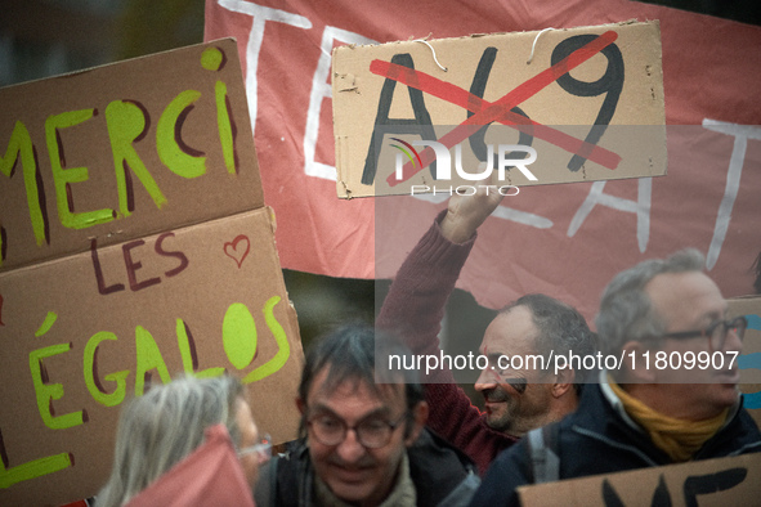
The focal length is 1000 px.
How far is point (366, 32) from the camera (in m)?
2.355
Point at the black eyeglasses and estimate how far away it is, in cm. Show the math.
Pixel: (363, 430)
Opposite edges: (309, 427), (393, 431)
Apparent span = √((393 − 309)² + (431 − 427)²) = 84 px
Physical span ≈ 12.8 cm
Depth = focal length × physical span / apparent span = 1000 × 12.8 / 84 = 152.4 cm
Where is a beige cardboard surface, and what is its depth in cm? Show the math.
Pixel: (500, 81)
Opposite edges: (335, 120), (662, 94)
Apparent span = √((662 − 335)² + (120 − 94)²) = 328 px
Physical span ≈ 63.0 cm
Depth = focal length × physical span / apparent span = 1000 × 63.0 / 328 = 192.1 cm
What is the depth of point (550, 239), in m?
2.386
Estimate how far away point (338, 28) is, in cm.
234.1
